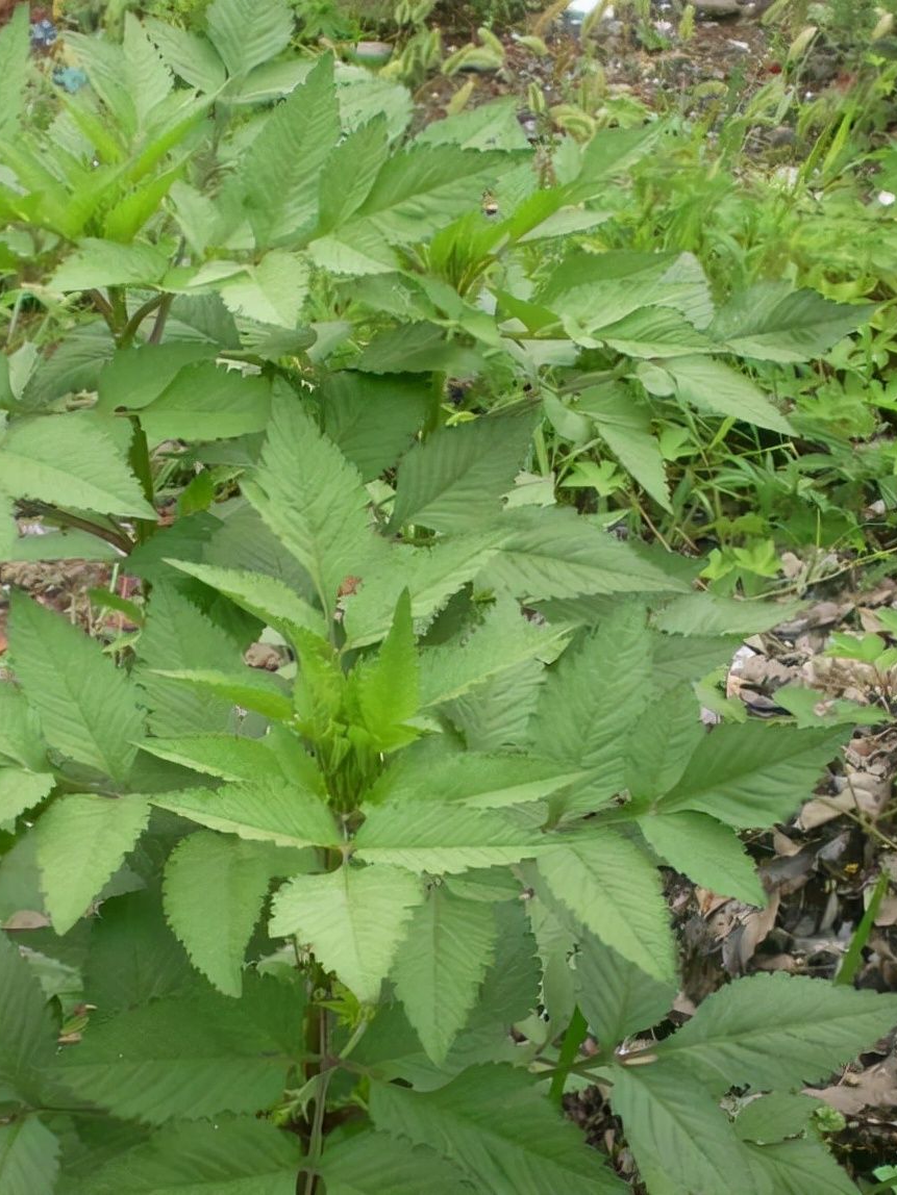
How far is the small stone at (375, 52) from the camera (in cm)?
434.8
